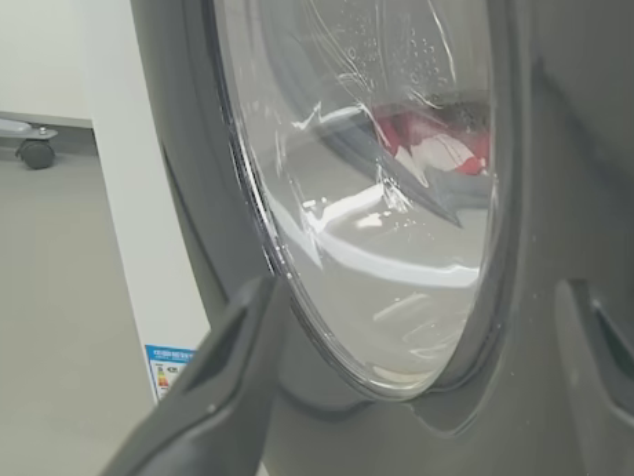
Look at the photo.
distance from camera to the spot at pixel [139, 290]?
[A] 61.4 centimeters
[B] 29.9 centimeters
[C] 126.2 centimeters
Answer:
A
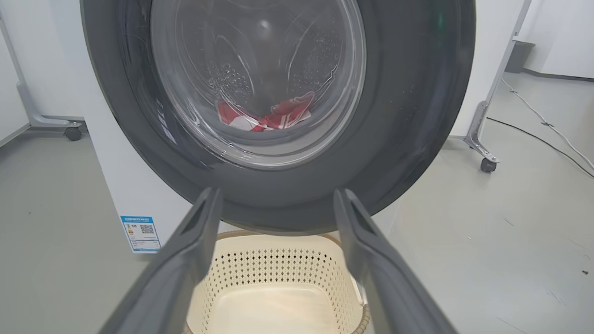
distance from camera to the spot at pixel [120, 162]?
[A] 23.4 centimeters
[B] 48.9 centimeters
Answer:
B
